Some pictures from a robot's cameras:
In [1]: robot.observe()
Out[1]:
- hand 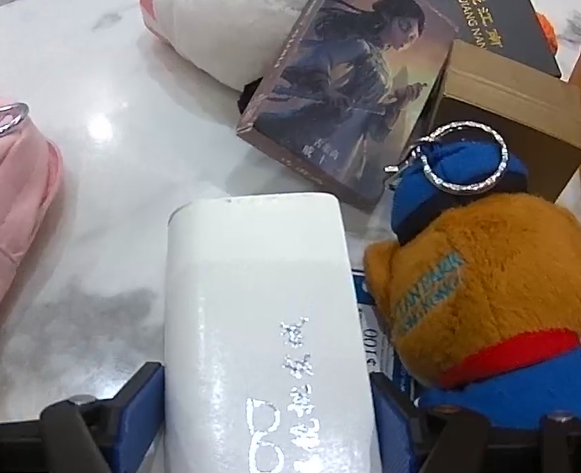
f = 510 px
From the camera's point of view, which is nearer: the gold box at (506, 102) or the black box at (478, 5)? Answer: gold box
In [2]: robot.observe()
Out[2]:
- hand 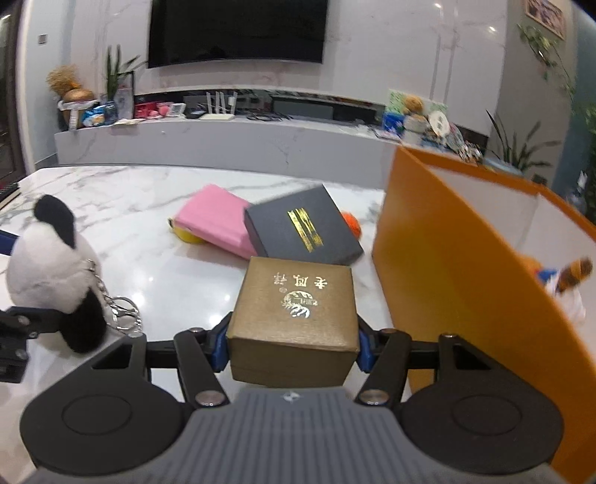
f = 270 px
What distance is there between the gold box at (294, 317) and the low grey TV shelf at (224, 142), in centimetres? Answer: 175.9
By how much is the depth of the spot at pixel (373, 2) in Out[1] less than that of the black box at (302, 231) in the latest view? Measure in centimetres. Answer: 3.0
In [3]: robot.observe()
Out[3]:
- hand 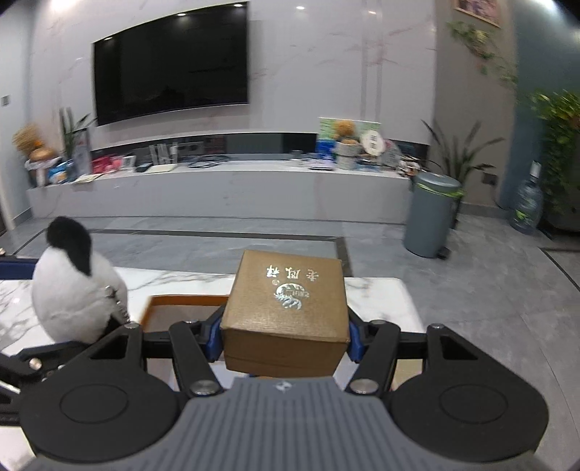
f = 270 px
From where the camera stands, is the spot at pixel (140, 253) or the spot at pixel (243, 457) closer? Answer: spot at pixel (243, 457)
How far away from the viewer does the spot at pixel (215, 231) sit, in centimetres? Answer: 159.9
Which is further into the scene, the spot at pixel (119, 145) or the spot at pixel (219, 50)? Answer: spot at pixel (119, 145)
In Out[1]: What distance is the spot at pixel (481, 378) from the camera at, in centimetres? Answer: 12.5
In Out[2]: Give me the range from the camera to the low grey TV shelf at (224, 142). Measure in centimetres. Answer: 164.8
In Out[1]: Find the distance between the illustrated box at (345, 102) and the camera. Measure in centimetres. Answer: 18.7
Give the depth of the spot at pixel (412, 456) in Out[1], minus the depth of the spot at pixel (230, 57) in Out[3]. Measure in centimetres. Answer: -125.1
